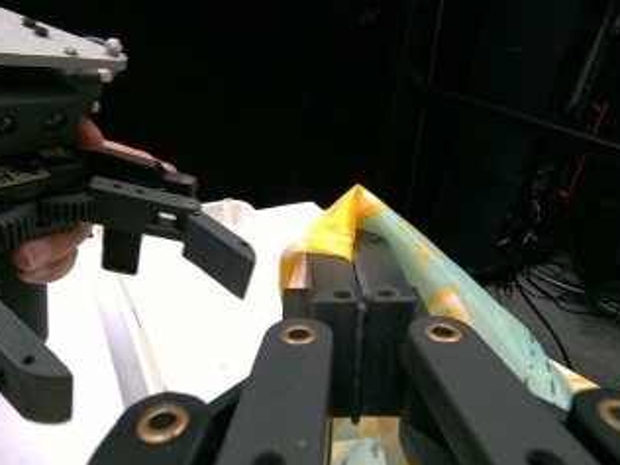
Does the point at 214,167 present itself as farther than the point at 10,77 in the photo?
Yes

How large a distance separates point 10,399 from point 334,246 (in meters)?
0.100

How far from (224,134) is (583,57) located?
1413 mm

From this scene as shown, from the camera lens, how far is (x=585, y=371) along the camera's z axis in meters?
1.384

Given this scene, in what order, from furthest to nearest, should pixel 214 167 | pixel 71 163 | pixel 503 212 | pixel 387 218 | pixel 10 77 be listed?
1. pixel 503 212
2. pixel 214 167
3. pixel 71 163
4. pixel 10 77
5. pixel 387 218

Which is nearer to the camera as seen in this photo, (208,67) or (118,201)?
(118,201)

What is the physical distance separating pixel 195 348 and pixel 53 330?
13.9 cm

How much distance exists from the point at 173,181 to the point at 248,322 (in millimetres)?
274

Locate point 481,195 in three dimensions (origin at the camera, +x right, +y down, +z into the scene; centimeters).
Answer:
(62.2, -13.5, 154.8)

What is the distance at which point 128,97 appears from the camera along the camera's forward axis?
1120mm

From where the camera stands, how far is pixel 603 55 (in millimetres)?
1631

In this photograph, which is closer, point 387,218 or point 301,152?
point 387,218

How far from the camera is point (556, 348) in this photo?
1.470 m

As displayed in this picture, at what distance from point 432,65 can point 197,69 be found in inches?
29.71

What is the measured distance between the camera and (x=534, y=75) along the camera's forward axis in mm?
1295

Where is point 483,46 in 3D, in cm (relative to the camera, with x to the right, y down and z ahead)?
(54.8, -58.9, 134.2)

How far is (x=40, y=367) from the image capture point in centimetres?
10.9

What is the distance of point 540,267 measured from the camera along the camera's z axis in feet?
6.197

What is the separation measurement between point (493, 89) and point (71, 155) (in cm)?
144.1

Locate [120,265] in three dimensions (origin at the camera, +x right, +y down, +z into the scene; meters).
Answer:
(-0.098, 0.017, 0.219)

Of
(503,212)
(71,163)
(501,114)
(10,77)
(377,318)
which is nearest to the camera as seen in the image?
(377,318)

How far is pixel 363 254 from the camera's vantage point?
9.6 cm

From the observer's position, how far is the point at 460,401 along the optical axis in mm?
54
